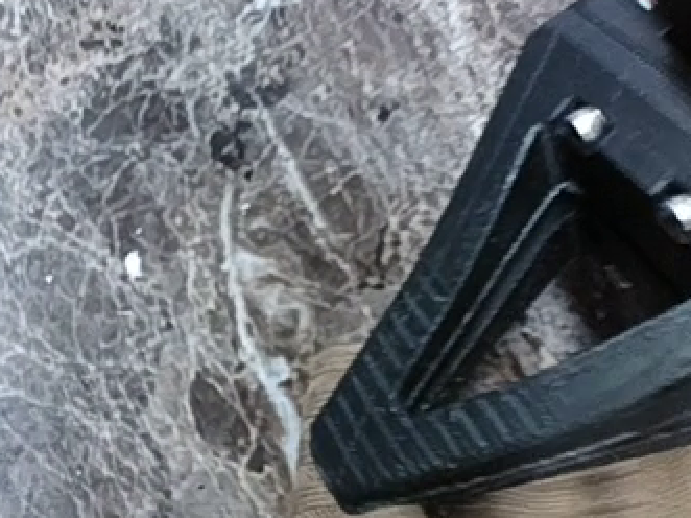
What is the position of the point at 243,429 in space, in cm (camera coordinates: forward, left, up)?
(12.1, 1.8, -3.0)

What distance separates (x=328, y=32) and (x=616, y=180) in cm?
9.3

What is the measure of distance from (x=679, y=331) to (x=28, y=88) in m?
0.129

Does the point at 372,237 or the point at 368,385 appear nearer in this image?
the point at 368,385

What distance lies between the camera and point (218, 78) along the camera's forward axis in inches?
5.99

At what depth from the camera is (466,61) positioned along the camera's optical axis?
0.178m

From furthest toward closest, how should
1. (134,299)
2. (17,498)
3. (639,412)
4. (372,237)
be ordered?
(372,237)
(134,299)
(17,498)
(639,412)

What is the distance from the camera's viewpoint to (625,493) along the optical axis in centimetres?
12.3

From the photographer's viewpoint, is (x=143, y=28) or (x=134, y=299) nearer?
(x=134, y=299)

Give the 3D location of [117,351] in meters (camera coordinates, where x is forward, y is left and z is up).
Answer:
(0.120, 0.040, -0.017)

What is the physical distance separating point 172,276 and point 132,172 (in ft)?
0.078

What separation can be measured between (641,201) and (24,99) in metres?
0.119

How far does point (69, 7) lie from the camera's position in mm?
149

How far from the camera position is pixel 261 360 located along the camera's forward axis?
0.128 metres

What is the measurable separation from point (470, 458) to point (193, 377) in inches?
2.08

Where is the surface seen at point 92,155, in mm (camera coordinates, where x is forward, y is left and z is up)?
(135, 50, 20)

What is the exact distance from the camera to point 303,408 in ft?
0.414

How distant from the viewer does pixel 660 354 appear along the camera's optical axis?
0.082 m

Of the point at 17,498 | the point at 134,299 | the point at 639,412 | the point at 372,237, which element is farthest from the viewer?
the point at 372,237

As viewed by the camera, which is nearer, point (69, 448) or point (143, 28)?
point (69, 448)

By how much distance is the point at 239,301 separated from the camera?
5.18 inches

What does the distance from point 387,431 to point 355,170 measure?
6.7 cm

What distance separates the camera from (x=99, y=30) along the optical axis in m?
0.149
